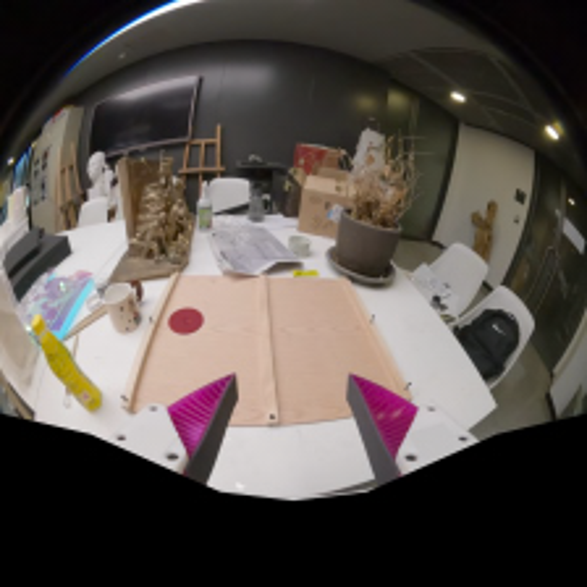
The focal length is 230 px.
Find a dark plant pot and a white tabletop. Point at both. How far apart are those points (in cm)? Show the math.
Dark plant pot: pixel (368, 247), depth: about 70.2 cm
White tabletop: pixel (459, 394), depth: about 41.5 cm
Difference across the image: about 43.9 cm
Depth difference = 70.2 - 41.5 = 28.7 cm
Total distance = sqrt(difference across the image^2 + depth difference^2) = sqrt(43.9^2 + 28.7^2) = 52.4 cm
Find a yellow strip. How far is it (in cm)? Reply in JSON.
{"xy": [305, 273], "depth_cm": 76.1}
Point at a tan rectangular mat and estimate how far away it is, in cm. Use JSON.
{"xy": [276, 341], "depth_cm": 50.9}
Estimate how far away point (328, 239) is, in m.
1.052
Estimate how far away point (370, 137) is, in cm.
192.1
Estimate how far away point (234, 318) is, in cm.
55.3
